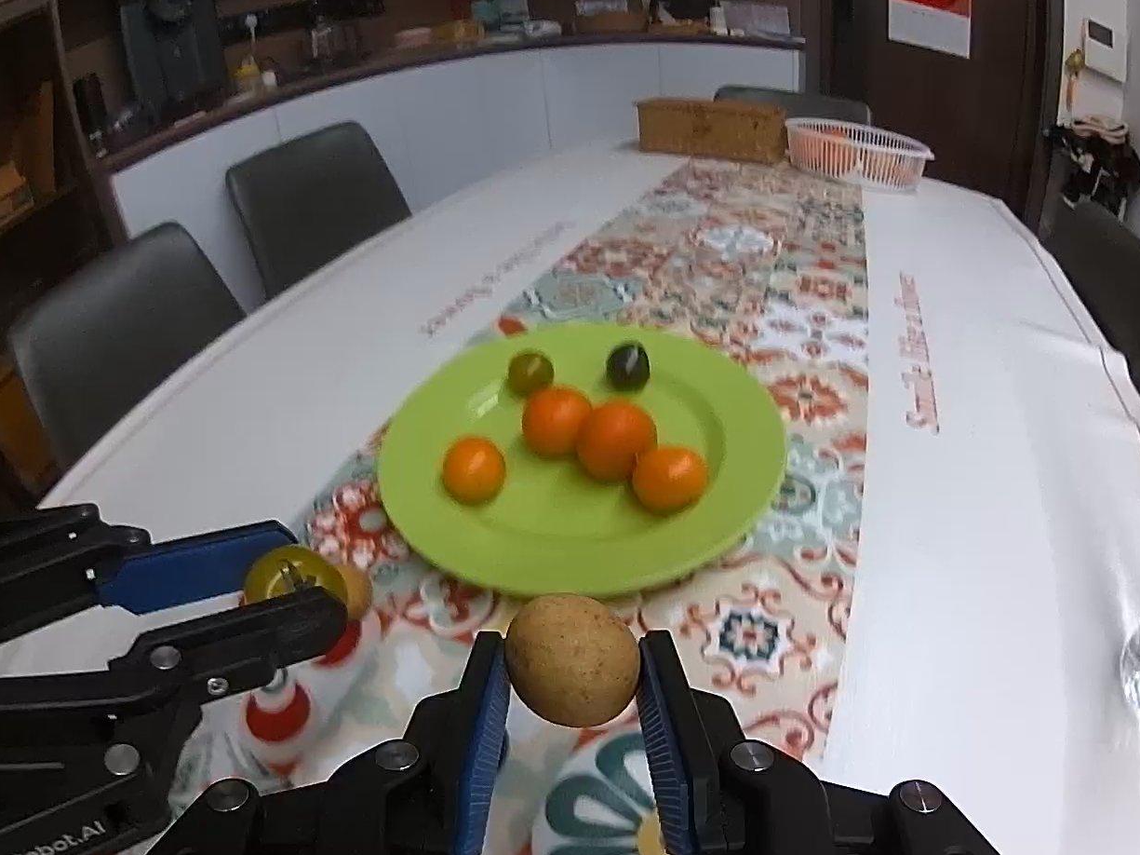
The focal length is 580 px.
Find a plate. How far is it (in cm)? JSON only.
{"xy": [556, 529], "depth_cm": 27.4}
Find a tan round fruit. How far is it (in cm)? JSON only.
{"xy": [571, 659], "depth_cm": 10.2}
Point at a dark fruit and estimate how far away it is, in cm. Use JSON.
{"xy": [628, 370], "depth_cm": 33.6}
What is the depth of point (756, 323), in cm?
41.1
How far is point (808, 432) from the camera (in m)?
0.318
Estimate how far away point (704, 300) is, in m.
0.445
